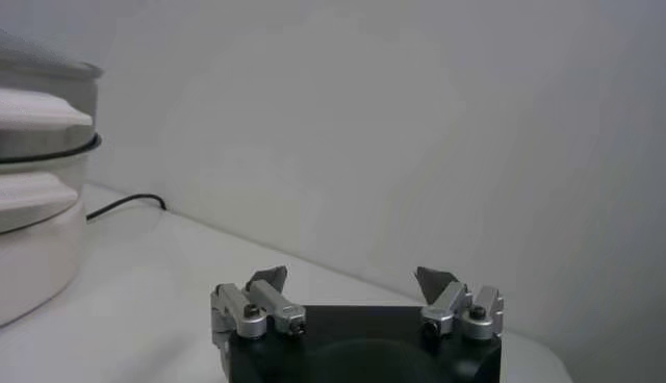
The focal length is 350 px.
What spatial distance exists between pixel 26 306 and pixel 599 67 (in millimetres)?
626

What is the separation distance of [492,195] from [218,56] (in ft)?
1.47

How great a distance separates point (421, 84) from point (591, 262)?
316 mm

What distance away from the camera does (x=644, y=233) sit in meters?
0.42

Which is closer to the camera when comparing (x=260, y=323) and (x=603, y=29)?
(x=260, y=323)

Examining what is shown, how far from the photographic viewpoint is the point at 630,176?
1.341ft

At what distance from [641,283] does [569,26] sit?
12.89 inches

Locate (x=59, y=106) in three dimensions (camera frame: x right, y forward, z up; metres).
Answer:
(-0.196, 0.242, 0.063)

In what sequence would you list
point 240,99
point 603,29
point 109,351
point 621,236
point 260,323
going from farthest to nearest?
point 240,99
point 621,236
point 603,29
point 109,351
point 260,323

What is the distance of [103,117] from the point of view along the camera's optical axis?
0.61 m

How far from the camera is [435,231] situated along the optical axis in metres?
0.48

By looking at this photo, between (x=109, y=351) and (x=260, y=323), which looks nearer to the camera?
(x=260, y=323)

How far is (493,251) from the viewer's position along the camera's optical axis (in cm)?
46.8

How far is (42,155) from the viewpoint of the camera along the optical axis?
0.26m

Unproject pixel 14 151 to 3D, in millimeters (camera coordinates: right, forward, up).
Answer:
(-229, 243, 31)

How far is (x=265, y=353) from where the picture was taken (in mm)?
134

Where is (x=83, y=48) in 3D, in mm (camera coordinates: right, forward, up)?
(-445, 601, 258)

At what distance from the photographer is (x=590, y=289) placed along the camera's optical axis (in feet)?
1.47

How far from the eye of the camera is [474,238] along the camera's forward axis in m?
0.47

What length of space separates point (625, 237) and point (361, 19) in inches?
17.07

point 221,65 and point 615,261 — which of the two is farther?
point 221,65

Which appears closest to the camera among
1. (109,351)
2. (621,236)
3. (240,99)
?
(109,351)

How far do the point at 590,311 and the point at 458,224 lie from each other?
0.673ft
